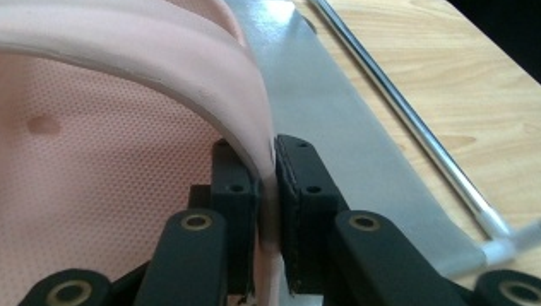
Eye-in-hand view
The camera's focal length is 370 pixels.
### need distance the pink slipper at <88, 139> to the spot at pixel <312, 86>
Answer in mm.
roughly 159 mm

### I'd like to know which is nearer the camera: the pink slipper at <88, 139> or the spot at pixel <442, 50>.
The pink slipper at <88, 139> is in front.

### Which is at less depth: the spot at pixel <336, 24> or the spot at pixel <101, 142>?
Should be the spot at pixel <101, 142>.

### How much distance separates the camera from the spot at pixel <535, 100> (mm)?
Estimated at 356 mm.

